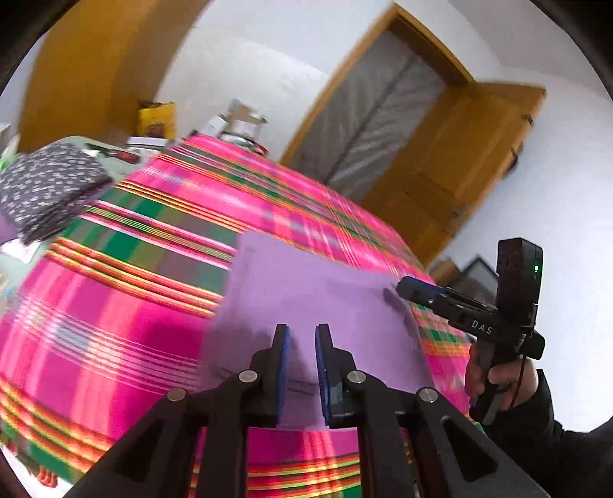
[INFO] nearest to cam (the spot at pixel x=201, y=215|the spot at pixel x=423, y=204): the spot at pixel x=201, y=215
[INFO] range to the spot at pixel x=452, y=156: 1081 mm
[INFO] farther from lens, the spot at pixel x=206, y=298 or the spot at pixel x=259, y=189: the spot at pixel x=259, y=189
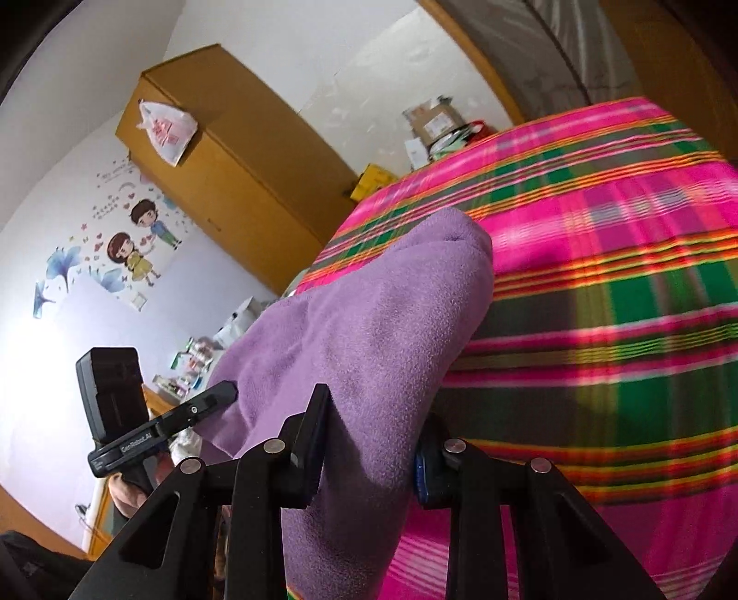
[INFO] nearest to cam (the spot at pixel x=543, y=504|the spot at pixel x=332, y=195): the spot at pixel x=543, y=504
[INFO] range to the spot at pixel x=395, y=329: 106 mm
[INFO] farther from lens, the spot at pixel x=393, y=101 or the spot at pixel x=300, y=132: the spot at pixel x=300, y=132
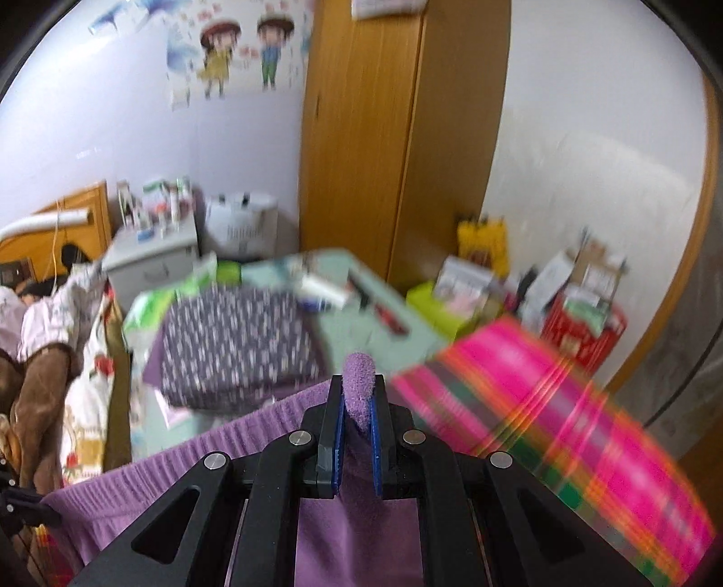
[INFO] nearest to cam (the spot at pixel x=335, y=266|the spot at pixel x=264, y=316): the spot at pixel x=264, y=316
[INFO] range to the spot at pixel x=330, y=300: 600 mm
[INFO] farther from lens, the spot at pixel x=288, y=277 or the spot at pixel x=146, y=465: the spot at pixel x=288, y=277
